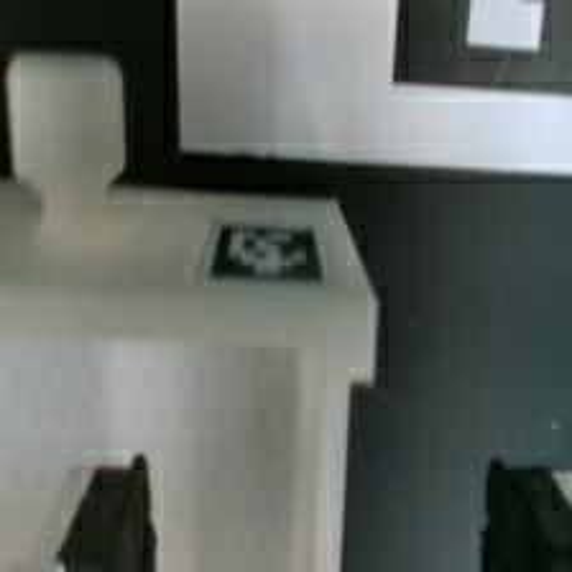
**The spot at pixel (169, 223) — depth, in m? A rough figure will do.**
0.09

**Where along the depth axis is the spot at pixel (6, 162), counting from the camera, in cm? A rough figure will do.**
10

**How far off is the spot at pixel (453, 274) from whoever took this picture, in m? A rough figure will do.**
0.11

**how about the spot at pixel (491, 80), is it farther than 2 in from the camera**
yes

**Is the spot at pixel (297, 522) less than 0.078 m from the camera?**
no

